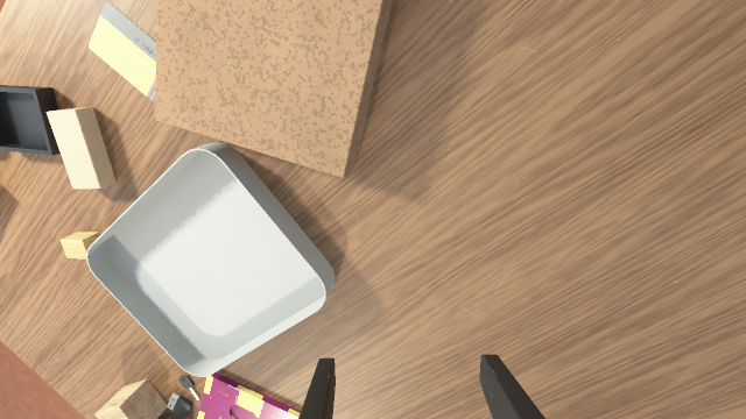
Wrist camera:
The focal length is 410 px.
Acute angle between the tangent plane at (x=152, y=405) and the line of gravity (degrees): 0
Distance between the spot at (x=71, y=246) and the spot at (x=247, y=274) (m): 0.219
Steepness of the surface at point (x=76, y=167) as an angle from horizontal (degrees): 0
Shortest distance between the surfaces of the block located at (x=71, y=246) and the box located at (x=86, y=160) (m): 0.064
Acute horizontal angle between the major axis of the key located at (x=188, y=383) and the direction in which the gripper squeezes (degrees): 64
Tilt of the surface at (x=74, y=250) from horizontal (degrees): 0
